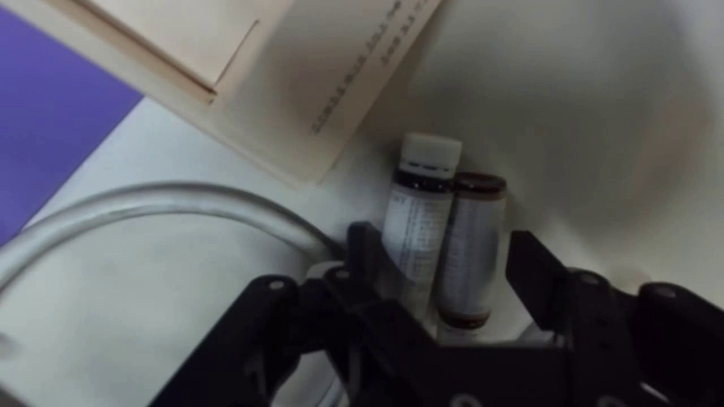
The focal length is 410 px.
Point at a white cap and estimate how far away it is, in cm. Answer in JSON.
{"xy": [431, 151], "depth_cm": 15.2}
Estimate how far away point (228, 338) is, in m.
0.094
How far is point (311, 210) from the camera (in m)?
0.158
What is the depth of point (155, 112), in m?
0.127
